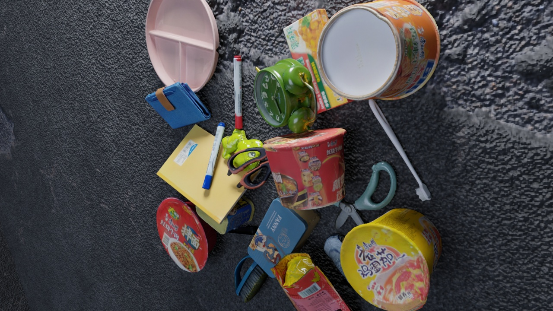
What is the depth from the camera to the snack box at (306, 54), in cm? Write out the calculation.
Edges: (304, 16), (334, 108)
True size parallel to the image plane: about 16.0 cm
Apparent size = sqrt((334 - 304)^2 + (108 - 16)^2) = 97 px
Focal length: about 400 px
Depth = focal length * true size / apparent size = 400 * 16.0 / 97 = 66.0 cm
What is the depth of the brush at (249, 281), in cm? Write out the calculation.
Edges: (261, 267), (235, 293)
True size parallel to the image plane: about 8.0 cm
Apparent size = sqrt((261 - 235)^2 + (293 - 267)^2) = 37 px
Depth = focal length * true size / apparent size = 400 * 8.0 / 37 = 86.5 cm
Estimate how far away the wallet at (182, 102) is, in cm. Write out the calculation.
Edges: (145, 98), (210, 116)
True size parallel to the image plane: about 15.2 cm
Apparent size = sqrt((210 - 145)^2 + (116 - 98)^2) = 67 px
Depth = focal length * true size / apparent size = 400 * 15.2 / 67 = 90.7 cm
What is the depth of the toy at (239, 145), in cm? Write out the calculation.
Edges: (243, 130), (243, 170)
True size parallel to the image plane: about 8.3 cm
Apparent size = 170 - 130 = 40 px
Depth = focal length * true size / apparent size = 400 * 8.3 / 40 = 83.0 cm
